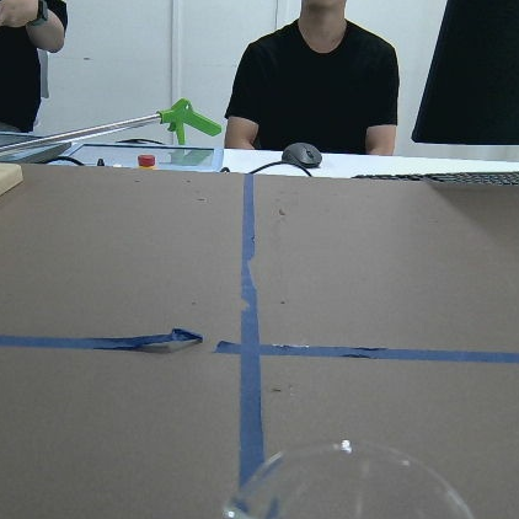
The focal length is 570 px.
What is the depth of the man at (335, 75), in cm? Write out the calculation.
True size ~ 44.6 cm
Edge pixels: (238, 71), (398, 78)
Size in the image = sqrt((398 - 238)**2 + (78 - 71)**2) = 160 px
Depth = focal length * true size / size in the image = 570 * 44.6 / 160 = 158.9 cm
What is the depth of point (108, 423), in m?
0.24
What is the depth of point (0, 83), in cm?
149.9
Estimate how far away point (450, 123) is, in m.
0.71
